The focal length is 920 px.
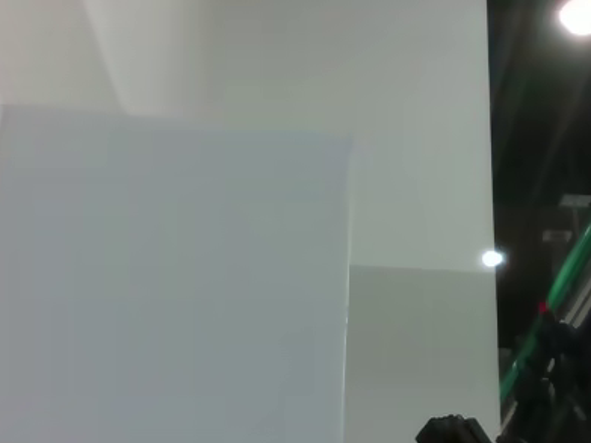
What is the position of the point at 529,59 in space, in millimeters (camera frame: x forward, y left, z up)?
(4254, -1068, 736)

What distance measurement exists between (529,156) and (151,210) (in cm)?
423.4

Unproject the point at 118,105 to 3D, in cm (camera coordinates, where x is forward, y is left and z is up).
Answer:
(169.5, 32.0, 21.0)

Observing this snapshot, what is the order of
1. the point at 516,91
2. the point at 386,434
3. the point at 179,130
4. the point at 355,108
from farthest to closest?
the point at 516,91 → the point at 355,108 → the point at 386,434 → the point at 179,130

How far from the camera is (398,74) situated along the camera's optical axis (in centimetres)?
239.6

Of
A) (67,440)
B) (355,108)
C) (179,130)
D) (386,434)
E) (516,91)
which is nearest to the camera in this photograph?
(67,440)

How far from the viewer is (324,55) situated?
2.402 metres

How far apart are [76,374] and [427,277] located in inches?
50.99

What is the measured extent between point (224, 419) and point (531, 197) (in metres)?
4.704

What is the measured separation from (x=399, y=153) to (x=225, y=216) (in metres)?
1.335

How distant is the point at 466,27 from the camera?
2.497 meters

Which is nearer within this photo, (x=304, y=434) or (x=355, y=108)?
(x=304, y=434)

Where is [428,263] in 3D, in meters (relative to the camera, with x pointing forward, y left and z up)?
(2.088, -0.303, -0.096)

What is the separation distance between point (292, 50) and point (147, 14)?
0.563 metres

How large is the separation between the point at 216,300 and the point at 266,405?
12.4 centimetres

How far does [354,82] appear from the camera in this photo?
236.8 centimetres

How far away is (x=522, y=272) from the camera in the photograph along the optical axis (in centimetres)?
621.6

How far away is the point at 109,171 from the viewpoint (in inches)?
39.09

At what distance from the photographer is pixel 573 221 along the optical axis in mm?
5465

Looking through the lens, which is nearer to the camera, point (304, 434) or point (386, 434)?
point (304, 434)

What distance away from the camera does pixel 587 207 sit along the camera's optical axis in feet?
17.378

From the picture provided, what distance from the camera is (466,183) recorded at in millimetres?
2226

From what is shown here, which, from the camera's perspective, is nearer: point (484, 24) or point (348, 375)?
point (348, 375)
